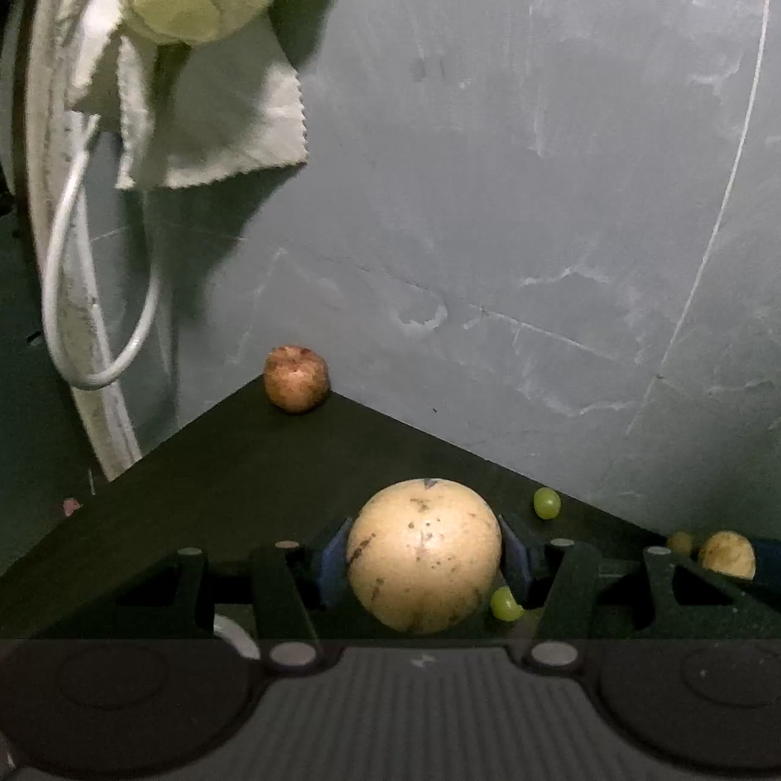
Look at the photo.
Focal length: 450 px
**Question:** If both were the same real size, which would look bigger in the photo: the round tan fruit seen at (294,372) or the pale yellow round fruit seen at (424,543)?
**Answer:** the pale yellow round fruit

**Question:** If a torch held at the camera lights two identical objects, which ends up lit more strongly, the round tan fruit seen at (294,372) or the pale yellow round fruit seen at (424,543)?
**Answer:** the pale yellow round fruit

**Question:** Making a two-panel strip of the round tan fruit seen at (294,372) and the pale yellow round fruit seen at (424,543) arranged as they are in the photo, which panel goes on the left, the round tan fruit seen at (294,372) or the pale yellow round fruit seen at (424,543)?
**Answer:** the round tan fruit

